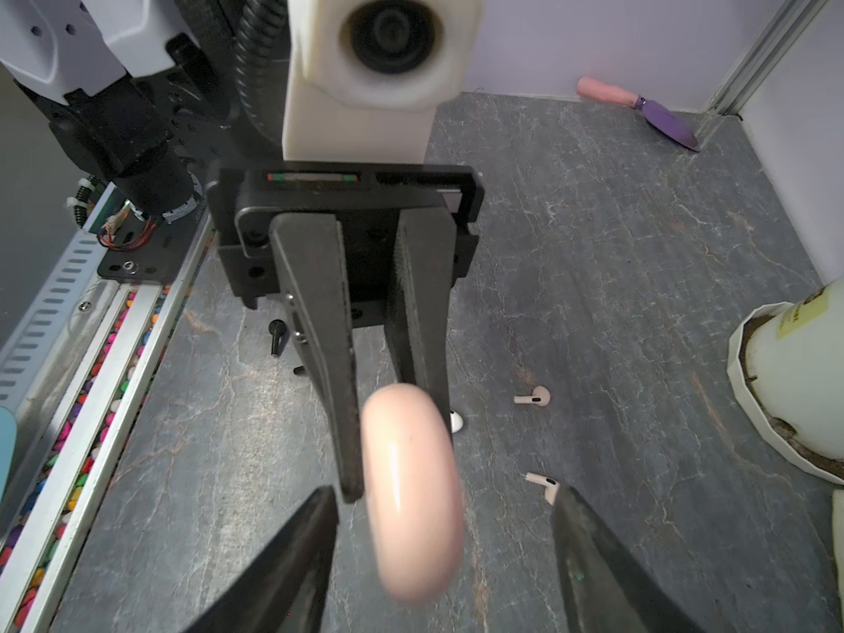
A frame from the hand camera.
Q1. i wonder if the case is wider than 4 cm
Return a boolean.
A1. false

